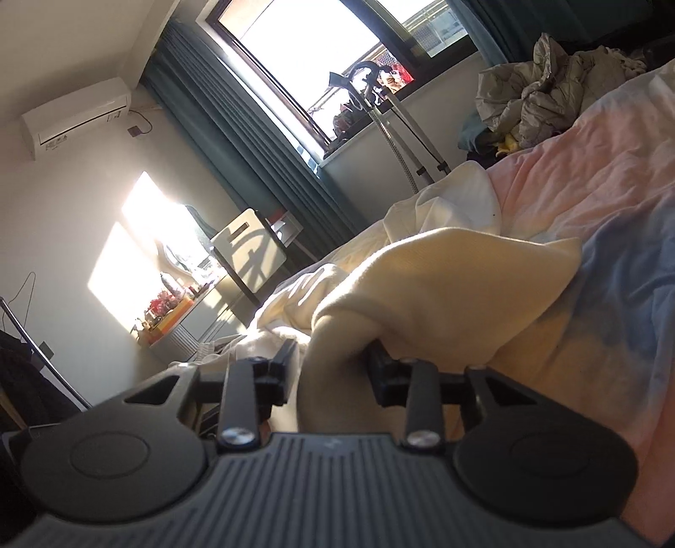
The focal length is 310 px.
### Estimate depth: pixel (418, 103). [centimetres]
Looks like 143.3cm.

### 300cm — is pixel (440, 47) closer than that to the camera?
yes

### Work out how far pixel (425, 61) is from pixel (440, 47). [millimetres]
Close to 132mm.

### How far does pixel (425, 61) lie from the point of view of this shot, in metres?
It's roughly 1.369m from the lens.

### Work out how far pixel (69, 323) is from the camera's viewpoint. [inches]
The camera is 45.6in from pixel (69, 323).

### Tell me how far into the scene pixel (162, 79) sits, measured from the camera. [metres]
It's roughly 1.769m from the lens.

